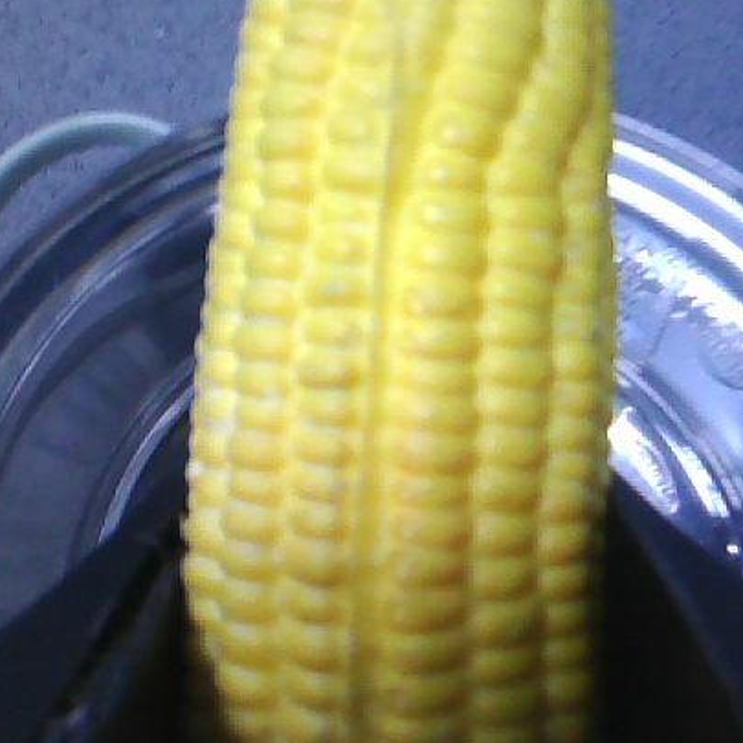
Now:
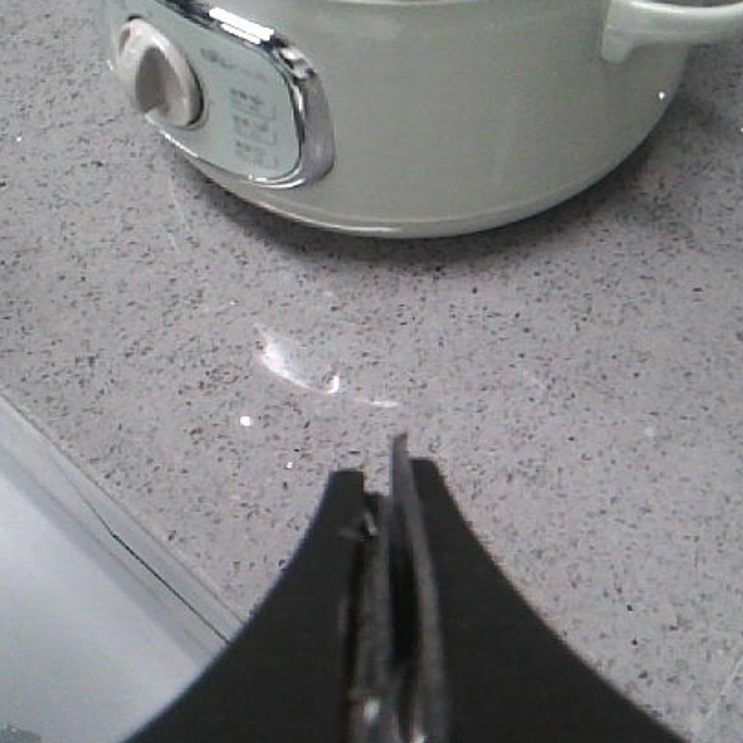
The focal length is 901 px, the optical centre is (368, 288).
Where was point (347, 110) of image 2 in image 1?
out of view
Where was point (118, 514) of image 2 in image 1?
out of view
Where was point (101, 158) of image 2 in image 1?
out of view
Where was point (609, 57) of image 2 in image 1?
out of view
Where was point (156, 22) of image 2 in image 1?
out of view
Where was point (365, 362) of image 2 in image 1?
out of view
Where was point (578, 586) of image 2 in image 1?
out of view
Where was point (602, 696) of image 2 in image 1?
on the gripper
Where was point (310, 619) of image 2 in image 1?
on the gripper
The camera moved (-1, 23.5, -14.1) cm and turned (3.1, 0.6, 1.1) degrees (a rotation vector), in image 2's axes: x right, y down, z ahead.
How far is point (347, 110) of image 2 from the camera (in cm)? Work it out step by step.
Match in image 1: out of view, so can't triangulate
Depth by eye ≈ 29.5 cm
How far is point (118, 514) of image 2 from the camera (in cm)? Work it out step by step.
Match in image 1: out of view, so can't triangulate
Depth by eye ≈ 31.8 cm
